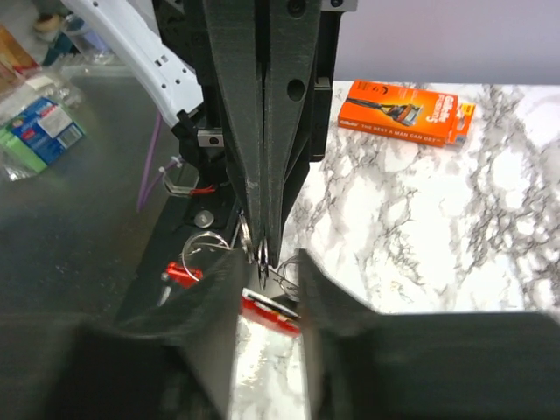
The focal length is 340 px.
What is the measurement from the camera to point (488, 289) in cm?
41.8

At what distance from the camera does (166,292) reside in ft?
1.542

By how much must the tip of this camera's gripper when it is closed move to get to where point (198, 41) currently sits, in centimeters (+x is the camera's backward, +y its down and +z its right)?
(-1.0, -9.9, -3.3)

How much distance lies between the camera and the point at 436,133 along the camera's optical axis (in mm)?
532

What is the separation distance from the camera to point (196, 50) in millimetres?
162

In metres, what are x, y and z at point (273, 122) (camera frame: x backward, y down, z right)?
(-0.154, -0.040, -0.004)

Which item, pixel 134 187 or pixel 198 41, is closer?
pixel 198 41

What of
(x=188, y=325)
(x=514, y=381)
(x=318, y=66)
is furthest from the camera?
(x=318, y=66)

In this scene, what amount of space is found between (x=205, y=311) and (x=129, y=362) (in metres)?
0.036

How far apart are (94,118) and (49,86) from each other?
0.323 ft

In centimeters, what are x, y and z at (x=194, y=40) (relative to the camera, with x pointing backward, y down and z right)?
(-15.9, -8.0, -4.1)

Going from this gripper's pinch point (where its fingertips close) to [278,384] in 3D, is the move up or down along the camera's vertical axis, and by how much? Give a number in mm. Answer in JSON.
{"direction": "down", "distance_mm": 179}

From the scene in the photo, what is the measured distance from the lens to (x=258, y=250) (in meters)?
0.157

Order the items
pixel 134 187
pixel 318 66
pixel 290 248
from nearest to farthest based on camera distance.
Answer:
pixel 318 66 → pixel 290 248 → pixel 134 187

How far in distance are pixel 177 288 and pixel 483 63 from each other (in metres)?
0.639

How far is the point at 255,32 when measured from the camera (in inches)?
5.74

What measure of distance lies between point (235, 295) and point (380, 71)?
0.650m

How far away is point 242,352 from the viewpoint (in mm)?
419

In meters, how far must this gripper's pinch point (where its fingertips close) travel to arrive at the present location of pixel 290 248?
0.339

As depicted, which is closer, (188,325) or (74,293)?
(188,325)

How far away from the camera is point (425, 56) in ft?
2.029

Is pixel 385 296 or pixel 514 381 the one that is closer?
pixel 514 381

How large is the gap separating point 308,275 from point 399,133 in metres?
0.501

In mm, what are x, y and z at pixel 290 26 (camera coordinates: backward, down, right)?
(-143, -78, 3)

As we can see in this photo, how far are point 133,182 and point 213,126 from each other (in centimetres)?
43.4

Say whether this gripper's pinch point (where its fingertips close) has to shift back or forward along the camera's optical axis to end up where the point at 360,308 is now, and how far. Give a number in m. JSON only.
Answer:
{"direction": "back", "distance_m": 0.065}

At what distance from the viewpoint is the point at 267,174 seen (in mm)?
158
